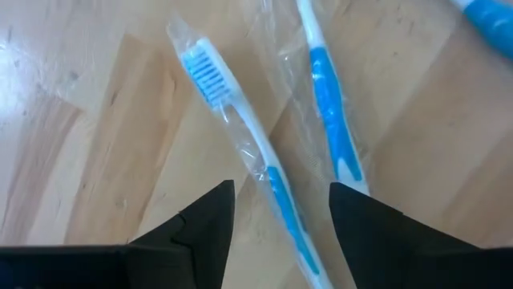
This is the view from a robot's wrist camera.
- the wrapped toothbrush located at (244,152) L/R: left
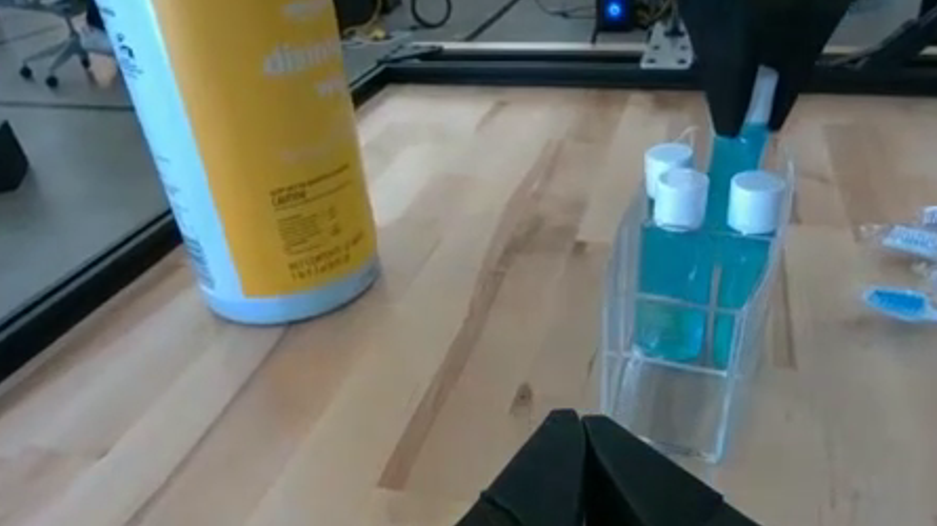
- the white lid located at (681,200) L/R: right
